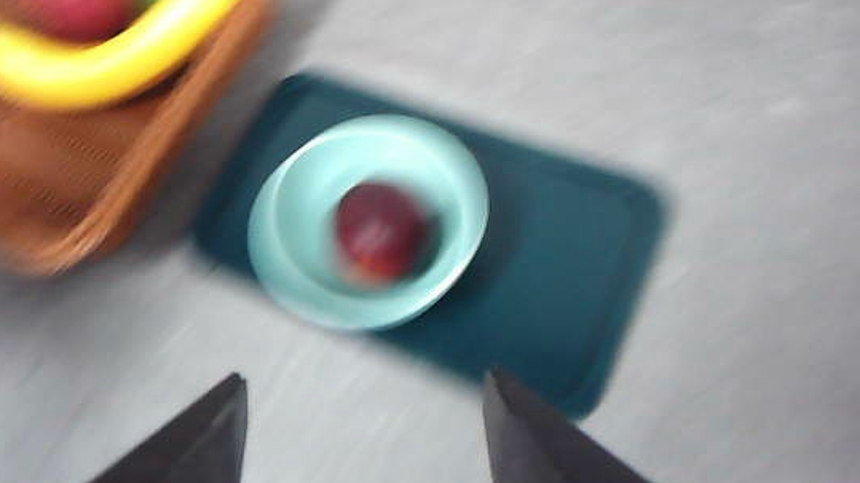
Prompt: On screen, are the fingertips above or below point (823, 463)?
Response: Above.

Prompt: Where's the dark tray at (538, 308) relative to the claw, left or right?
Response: Right.

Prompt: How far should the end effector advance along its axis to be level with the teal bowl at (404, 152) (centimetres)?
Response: 29.9cm.

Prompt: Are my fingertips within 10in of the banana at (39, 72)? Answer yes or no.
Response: No.

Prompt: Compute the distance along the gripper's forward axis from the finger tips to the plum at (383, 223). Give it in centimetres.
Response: 25.4cm.

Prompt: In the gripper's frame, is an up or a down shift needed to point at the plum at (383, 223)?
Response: Down.

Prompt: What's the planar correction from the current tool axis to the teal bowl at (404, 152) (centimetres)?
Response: Right by 2.4cm, then down by 4.0cm.

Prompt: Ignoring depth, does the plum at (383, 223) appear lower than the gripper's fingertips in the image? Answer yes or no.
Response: No.

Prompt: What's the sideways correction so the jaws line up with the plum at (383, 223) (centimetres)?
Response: Right by 1.1cm.

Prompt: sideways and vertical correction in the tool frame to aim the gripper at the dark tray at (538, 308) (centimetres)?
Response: Right by 10.0cm, then down by 12.2cm.

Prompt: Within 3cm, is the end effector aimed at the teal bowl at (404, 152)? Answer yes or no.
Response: No.

